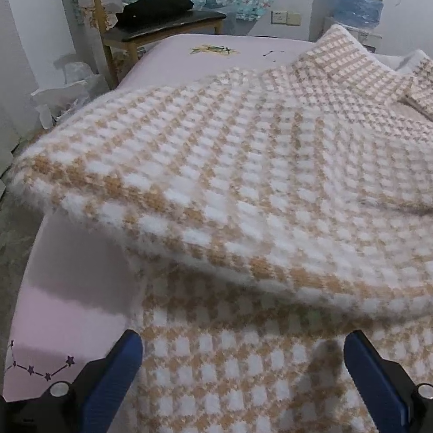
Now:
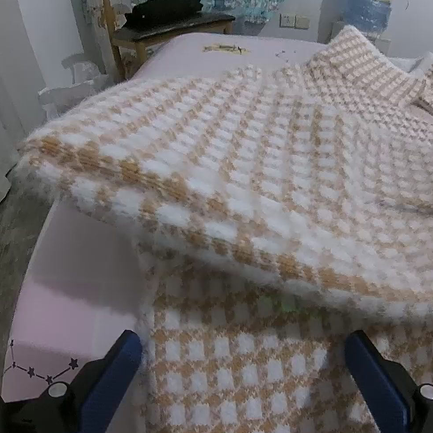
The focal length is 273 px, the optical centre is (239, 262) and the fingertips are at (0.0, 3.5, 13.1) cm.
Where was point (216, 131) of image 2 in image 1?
[198, 138]
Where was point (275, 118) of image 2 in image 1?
[257, 122]
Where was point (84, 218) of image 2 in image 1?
[75, 227]
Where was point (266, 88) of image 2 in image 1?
[249, 93]
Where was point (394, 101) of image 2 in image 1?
[380, 100]
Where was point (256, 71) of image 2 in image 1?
[242, 73]
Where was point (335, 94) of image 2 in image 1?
[320, 94]
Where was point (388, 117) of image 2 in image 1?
[373, 116]
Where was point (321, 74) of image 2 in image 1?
[307, 75]
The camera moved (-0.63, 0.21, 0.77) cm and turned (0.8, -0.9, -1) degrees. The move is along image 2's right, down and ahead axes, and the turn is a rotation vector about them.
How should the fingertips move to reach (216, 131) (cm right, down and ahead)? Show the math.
In image 1: (198, 138)
Lens distortion: too large to triangulate
Estimated depth ~ 11.2 cm
Right of the camera ~ -1.0 cm
Down from the camera ~ -5.9 cm
From the fingertips = (right, down, depth) - fingertips = (-1.0, -5.9, 11.2) - (0.0, 3.5, 13.1) = (-1.0, -9.4, -1.9) cm
If I closed now, would that point be between the fingertips? no
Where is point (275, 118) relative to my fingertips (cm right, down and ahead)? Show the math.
In image 1: (257, 122)
Lens distortion: too large to triangulate
Estimated depth ~ 13.8 cm
Right of the camera ~ 2.1 cm
Down from the camera ~ -8.1 cm
From the fingertips = (right, down, depth) - fingertips = (2.1, -8.1, 13.8) - (0.0, 3.5, 13.1) = (2.1, -11.6, 0.7) cm
If I closed now, would that point be between the fingertips? no
